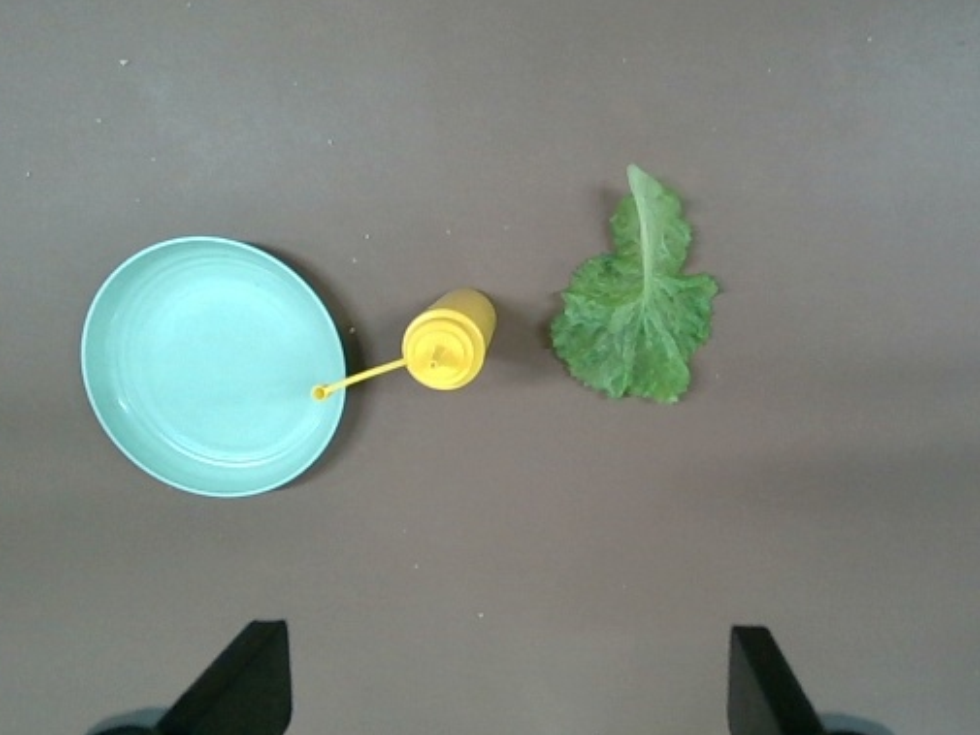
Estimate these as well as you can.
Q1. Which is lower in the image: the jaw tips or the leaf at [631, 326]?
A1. the jaw tips

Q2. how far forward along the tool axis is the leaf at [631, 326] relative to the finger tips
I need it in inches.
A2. approximately 15.5 in

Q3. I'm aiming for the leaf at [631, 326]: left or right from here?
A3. right

